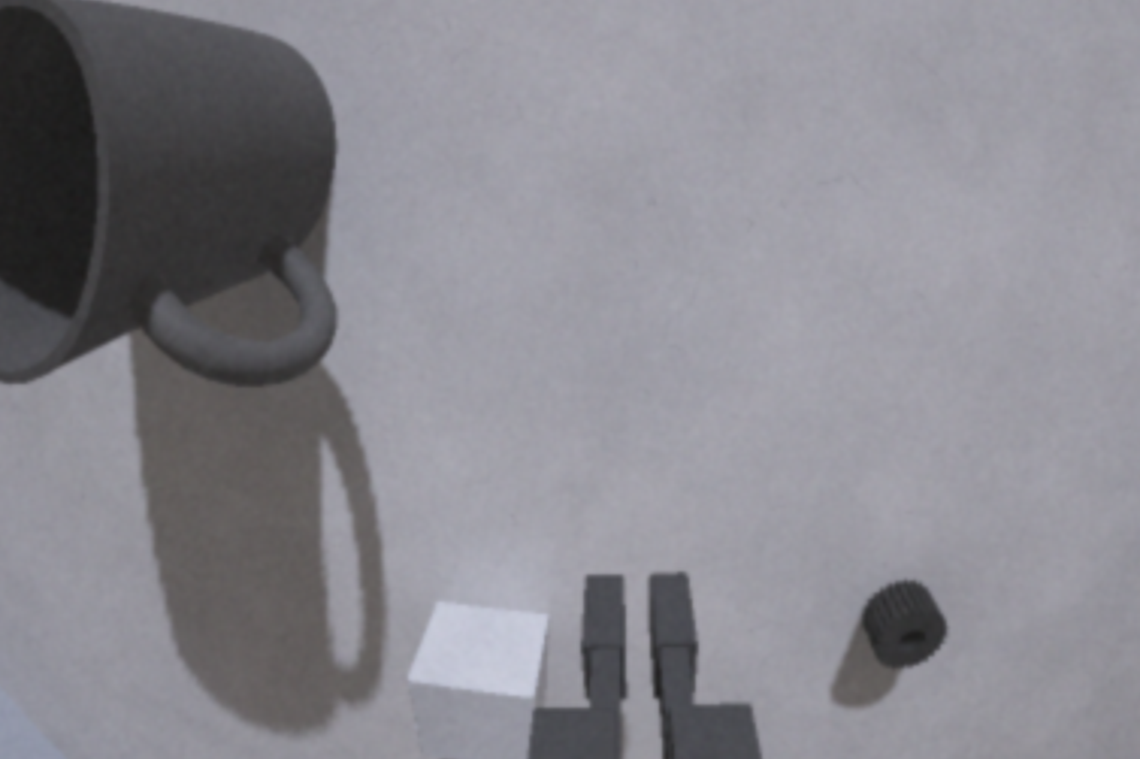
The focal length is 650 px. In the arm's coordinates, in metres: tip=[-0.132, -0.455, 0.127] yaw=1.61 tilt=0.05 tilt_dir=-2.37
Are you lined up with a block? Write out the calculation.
Block: pixel (479, 684)
Going straight down, the gripper lands at: (637, 508)
Error right in the image ≈ -0.053 m
Error up in the image ≈ -0.043 m
Image right, in the arm's axes = (cos(yaw), sin(yaw)) = (cos(1.61), sin(1.61)) = (-0.039, 0.999)
Image up, in the arm's axes = (-sin(yaw), cos(yaw)) = (-0.999, -0.039)
Move = error right × image right + error up × image up = -0.053 × (-0.039, 0.999) + (-0.043) × (-0.999, -0.039) = (0.045, -0.051) m
New position = tip + move = (-0.132, -0.455) + (0.045, -0.051) = (-0.087, -0.506) m
Distance to move = √(0.045² + (-0.051)²) = 0.068 m
Lined up (within 0.02 m)? 0.068 ≥ 0.02, so no
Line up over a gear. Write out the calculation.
Gear: pixel (902, 615)
Going straight down, the gripper lands at: (637, 508)
Error right in the image ≈ 0.094 m
Error up in the image ≈ -0.036 m
Image right, in the arm's axes = (cos(yaw), sin(yaw)) = (cos(1.61), sin(1.61)) = (-0.039, 0.999)
Image up, in the arm's axes = (-sin(yaw), cos(yaw)) = (-0.999, -0.039)
Move = error right × image right + error up × image up = 0.094 × (-0.039, 0.999) + (-0.036) × (-0.999, -0.039) = (0.032, 0.095) m
New position = tip + move = (-0.132, -0.455) + (0.032, 0.095) = (-0.100, -0.360) m
Distance to move = √(0.032² + 0.095²) = 0.100 m
Lined up to begin with (within 0.02 m)? 0.100 ≥ 0.02, so no
